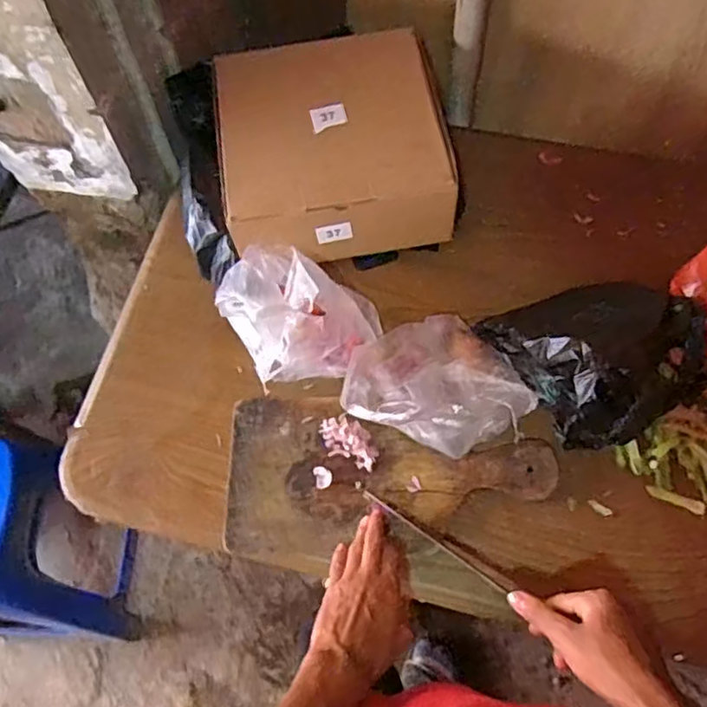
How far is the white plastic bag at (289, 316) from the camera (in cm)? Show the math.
Endpoints: (219, 314), (378, 314)
True span ≈ 17.2 cm
Span in pixels = 378 − 219 = 159 px
Focal length ≈ 640 px
Depth = focal length × true span / span in pixels = 640 × 17.2 / 159 = 69.2 cm
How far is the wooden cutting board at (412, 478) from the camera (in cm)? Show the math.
Endpoints: (228, 470), (553, 493)
True span ≈ 34.8 cm
Span in pixels = √((553 − 228)² + (493 − 470)²) = 326 px
Depth = focal length × true span / span in pixels = 640 × 34.8 / 326 = 68.3 cm
